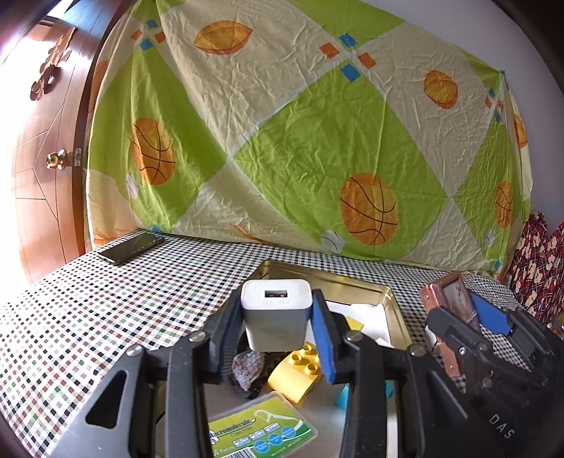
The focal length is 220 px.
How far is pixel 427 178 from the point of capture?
0.41 metres

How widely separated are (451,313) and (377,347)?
2.92 inches

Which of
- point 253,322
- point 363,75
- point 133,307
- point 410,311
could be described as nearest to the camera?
point 253,322

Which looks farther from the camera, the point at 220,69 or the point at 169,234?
the point at 169,234

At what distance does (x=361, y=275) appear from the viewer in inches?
16.65

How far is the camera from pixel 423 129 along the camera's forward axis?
370 millimetres

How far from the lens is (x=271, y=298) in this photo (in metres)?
0.11

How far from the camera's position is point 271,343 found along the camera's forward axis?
0.410 ft

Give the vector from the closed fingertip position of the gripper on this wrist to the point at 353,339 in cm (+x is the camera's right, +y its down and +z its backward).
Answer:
(3.1, 0.4, 5.6)

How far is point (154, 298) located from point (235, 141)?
0.34 meters

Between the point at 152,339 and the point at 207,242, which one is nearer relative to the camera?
the point at 152,339

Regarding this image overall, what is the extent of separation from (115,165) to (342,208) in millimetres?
583

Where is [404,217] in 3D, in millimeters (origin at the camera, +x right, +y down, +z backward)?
(302, -56, -440)

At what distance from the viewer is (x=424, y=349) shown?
6.1 centimetres

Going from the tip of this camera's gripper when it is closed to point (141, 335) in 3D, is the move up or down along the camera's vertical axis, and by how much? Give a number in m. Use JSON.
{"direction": "down", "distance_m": 0.072}

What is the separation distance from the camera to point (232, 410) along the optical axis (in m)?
0.11

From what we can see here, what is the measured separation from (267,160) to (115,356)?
418 millimetres

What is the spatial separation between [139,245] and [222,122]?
31.5 cm

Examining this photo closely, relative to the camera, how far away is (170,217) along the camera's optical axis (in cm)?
45.5

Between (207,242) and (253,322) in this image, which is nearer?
(253,322)

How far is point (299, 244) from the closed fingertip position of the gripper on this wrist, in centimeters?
38.0

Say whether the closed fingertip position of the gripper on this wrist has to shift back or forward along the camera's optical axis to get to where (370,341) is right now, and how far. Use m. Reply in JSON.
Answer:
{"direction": "back", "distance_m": 0.058}

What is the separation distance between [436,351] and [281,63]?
1.928 feet

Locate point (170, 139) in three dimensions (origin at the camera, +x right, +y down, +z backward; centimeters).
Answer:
(-23.6, -22.8, -40.5)

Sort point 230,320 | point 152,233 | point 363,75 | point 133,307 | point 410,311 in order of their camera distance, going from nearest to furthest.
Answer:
point 230,320 < point 133,307 < point 410,311 < point 363,75 < point 152,233

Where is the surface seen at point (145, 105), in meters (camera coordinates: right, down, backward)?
(-0.308, -0.321, -0.366)

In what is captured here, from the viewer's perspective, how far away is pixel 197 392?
0.164ft
